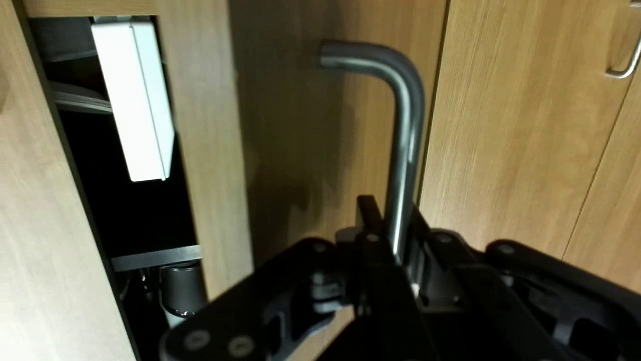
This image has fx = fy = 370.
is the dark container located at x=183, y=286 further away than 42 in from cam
no
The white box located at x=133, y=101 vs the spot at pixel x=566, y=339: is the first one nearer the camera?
no
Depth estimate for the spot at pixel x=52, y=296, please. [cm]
45.6 cm
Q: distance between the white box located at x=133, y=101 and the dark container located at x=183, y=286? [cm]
28.6 cm
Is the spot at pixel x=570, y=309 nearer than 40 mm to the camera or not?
no
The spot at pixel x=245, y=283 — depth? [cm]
10.0 cm
